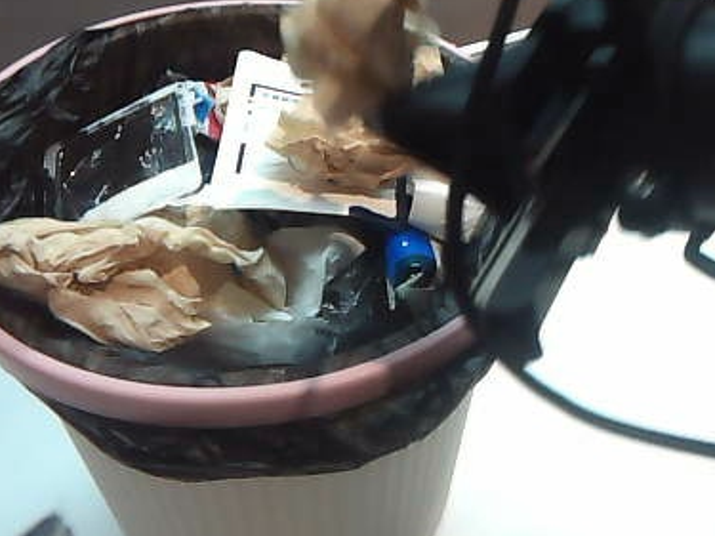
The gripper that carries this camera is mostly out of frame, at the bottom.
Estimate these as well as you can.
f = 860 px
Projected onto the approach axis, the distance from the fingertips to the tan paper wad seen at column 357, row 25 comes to eighteen centimetres.
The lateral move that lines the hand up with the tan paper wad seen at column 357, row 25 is three centimetres to the left.
